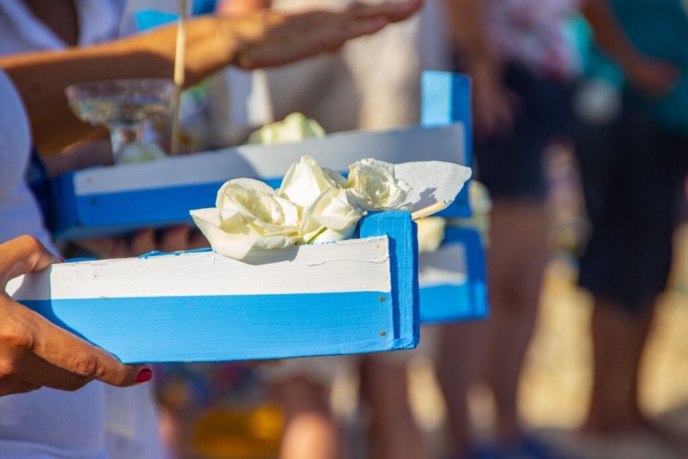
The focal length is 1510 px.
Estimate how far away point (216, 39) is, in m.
1.24
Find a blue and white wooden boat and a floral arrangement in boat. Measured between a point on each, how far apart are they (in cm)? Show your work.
Blue and white wooden boat: at (240, 300), depth ≈ 92.0 cm
Floral arrangement in boat: at (322, 203), depth ≈ 91.8 cm
Offset in the image plane ≈ 7.8 cm
Depth offset = 92.0 − 91.8 = 0.2 cm
Distance = √(offset in the image plane² + depth offset²) = √(7.8² + 0.2²) = 7.8 cm
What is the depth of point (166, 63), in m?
1.23
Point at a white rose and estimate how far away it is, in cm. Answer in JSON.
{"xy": [248, 220], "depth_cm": 91.2}
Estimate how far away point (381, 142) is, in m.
1.11
